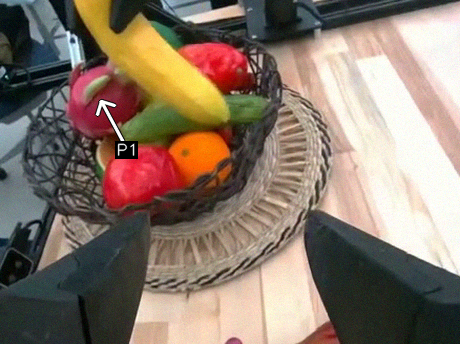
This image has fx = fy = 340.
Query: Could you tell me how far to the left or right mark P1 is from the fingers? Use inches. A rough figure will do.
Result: 5 inches left
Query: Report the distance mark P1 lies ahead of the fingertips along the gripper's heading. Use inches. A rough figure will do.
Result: 13 inches
